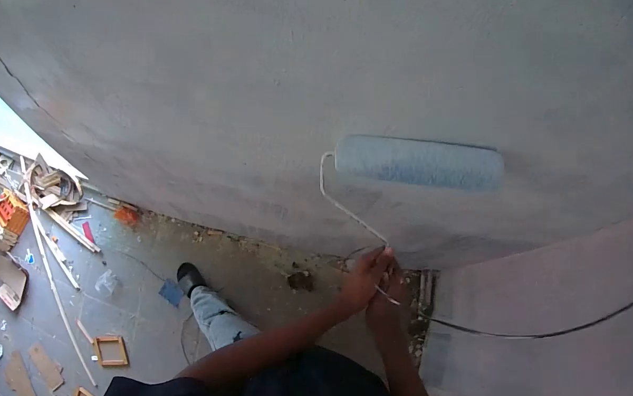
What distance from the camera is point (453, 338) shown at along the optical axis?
123.5 cm

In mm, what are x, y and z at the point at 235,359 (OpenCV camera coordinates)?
(-122, 245, 434)

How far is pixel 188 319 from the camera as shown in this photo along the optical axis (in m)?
1.294

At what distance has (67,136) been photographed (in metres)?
0.706

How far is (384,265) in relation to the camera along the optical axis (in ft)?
1.644

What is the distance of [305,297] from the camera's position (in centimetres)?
139.2

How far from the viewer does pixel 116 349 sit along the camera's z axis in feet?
3.778

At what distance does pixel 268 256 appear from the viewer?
1439 millimetres

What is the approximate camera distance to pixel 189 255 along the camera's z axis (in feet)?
4.523

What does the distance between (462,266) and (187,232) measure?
4.035ft

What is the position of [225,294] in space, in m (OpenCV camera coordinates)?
(-0.384, 0.412, 1.294)

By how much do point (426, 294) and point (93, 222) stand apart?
168.5 centimetres

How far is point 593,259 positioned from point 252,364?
75.5cm

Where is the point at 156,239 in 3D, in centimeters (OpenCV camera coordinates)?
(-74.3, 20.8, 136.6)

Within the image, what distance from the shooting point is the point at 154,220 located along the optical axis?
1.392 m
